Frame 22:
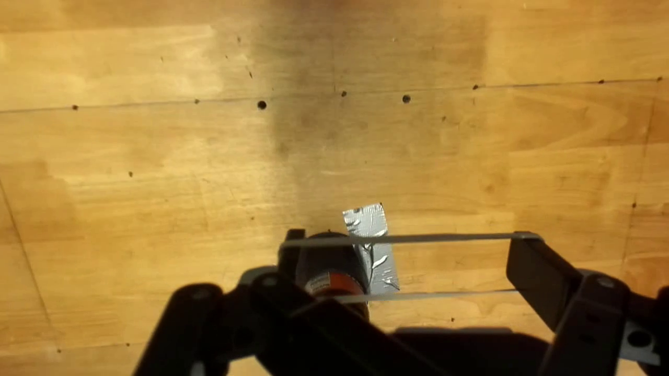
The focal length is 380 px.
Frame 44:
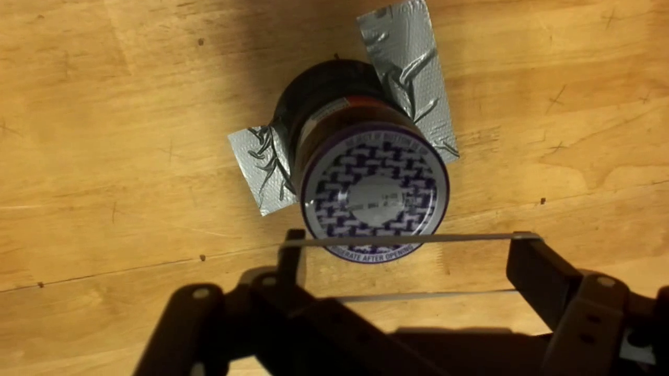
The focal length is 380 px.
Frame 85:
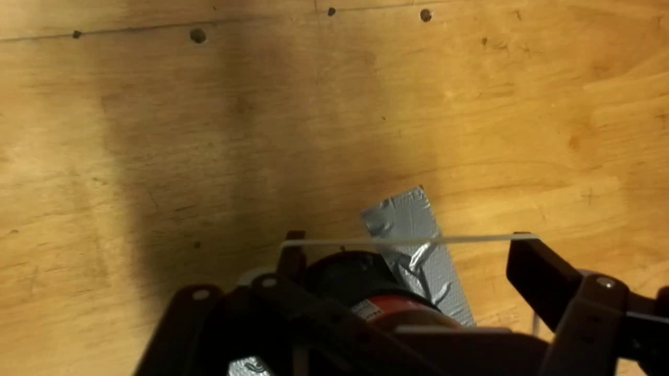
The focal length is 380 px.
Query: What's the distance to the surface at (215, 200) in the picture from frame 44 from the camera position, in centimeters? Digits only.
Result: 30
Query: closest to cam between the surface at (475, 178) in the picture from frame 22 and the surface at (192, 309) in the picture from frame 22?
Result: surface at (192, 309) in the picture from frame 22
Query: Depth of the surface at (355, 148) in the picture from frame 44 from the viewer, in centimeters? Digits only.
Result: 17
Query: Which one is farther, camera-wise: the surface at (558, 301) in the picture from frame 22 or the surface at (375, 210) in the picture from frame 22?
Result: surface at (375, 210) in the picture from frame 22
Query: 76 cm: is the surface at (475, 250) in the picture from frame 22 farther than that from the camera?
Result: No.
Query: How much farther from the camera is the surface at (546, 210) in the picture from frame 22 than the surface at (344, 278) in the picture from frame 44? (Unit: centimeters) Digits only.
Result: 13
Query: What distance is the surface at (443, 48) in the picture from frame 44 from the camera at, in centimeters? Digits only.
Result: 27
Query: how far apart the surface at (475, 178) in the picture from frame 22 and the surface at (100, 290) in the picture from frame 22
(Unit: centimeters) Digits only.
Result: 48
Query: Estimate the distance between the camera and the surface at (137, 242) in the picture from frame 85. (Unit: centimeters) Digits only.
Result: 23
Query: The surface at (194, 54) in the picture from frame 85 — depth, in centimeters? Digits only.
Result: 24
